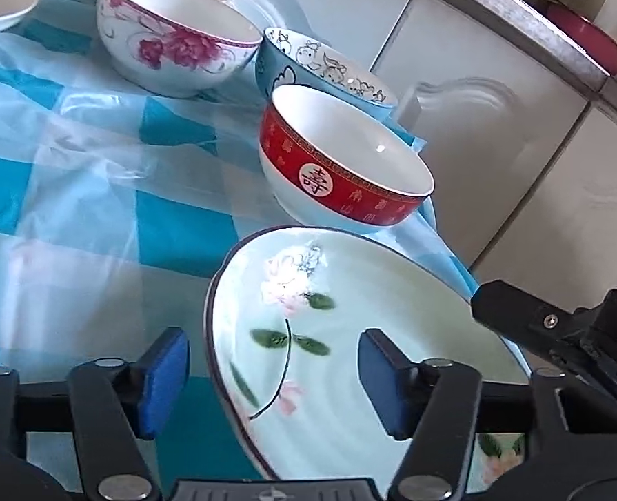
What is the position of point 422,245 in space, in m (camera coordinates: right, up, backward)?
(0.070, 0.003, -0.308)

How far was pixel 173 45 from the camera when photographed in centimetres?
28.5

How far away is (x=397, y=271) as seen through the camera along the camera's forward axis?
0.734ft

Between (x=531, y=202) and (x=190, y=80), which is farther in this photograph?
(x=531, y=202)

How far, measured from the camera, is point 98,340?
0.154 meters

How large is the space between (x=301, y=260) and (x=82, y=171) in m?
0.104

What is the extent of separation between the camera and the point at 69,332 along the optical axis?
14.8 centimetres

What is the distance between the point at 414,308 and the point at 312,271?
0.167 ft

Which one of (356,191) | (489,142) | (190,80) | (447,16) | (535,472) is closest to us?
(535,472)

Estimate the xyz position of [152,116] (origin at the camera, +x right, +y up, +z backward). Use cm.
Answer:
(-8.9, 7.6, -27.4)

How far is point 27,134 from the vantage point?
0.205m

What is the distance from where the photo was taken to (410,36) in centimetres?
53.0

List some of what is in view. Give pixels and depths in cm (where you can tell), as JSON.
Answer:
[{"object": "blue cartoon bowl", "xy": [327, 69]}, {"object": "red bowl", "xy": [342, 164]}, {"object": "pink-flowered bowl", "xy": [176, 33], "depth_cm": 28.0}, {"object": "pale green flowered plate", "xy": [307, 330], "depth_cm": 18.9}]

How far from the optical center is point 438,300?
223mm

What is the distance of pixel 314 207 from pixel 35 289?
0.145 metres

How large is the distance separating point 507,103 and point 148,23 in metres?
0.506

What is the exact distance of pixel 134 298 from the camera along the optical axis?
17.2 cm

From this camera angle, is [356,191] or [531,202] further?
[531,202]
